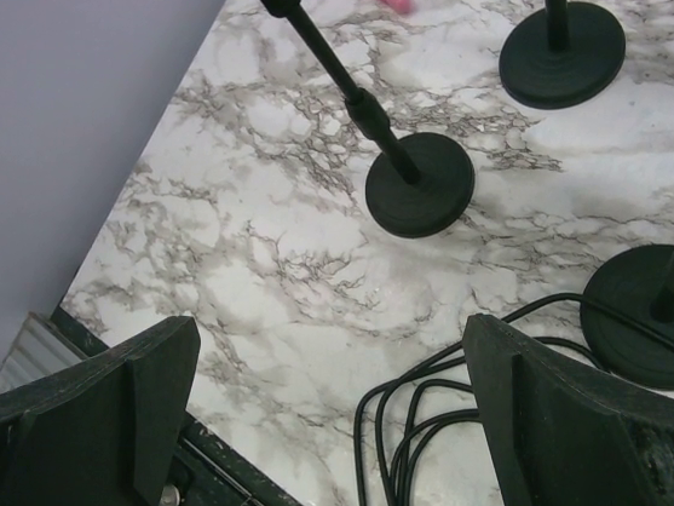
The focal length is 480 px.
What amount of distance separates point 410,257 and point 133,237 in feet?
1.299

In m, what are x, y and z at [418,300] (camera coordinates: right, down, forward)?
(0.076, 0.045, 0.441)

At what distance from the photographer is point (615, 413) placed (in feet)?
0.224

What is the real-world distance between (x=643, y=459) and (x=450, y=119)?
0.464 m

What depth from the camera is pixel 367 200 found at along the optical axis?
0.491 meters

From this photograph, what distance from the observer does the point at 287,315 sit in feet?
1.642

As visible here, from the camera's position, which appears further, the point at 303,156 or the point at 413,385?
the point at 303,156

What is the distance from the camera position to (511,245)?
1.373 feet

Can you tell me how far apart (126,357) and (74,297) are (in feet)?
2.125

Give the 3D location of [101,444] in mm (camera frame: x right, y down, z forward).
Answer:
(-46, 37, 92)

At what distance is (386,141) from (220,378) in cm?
30.8

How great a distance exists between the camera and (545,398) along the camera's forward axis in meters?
0.088

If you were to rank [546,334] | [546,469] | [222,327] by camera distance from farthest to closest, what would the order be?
[222,327], [546,334], [546,469]

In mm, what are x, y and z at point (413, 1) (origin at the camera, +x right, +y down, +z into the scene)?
(89, -293, 557)

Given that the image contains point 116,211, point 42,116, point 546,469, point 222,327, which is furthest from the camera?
point 116,211

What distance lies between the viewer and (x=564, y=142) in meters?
0.425

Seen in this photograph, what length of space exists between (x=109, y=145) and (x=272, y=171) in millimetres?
294

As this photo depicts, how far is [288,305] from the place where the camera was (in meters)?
0.504

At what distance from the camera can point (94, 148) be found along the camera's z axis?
0.689 meters

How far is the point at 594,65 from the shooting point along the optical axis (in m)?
0.421

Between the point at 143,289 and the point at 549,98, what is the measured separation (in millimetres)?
513

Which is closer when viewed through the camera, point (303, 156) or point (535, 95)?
point (535, 95)

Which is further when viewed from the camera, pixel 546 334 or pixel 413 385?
pixel 413 385
